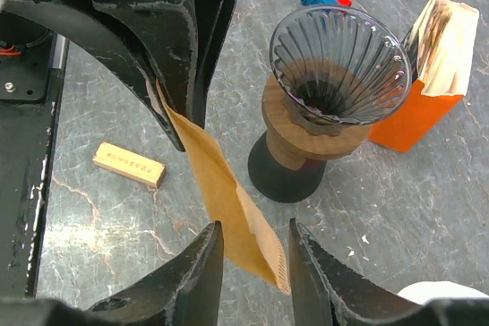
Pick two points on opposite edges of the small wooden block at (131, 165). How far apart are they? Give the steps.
Real span ≈ 7.7 cm
Edge pixels: (96, 151), (162, 177)
Span in the image = √((162 - 96)² + (177 - 151)²) = 71 px
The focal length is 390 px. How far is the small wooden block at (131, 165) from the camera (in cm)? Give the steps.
Distance from the camera = focal length · real span / span in the image = 390 · 7.7 / 71 = 42.3 cm
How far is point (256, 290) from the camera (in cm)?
41.1
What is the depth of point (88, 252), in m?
0.397
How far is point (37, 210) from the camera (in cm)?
40.3
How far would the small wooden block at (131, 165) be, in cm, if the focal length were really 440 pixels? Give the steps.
Distance from the camera = focal length · real span / span in the image = 440 · 7.7 / 71 = 47.7 cm
